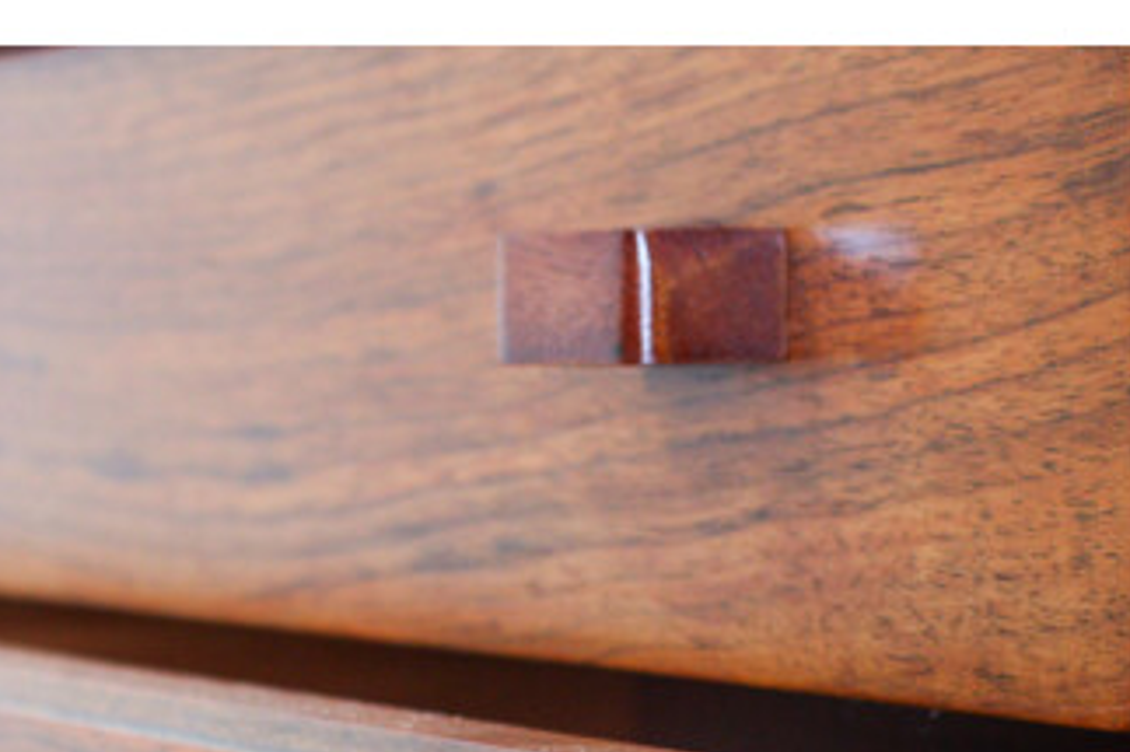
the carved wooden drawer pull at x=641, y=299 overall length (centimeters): 5.2
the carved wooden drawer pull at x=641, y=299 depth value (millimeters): 993
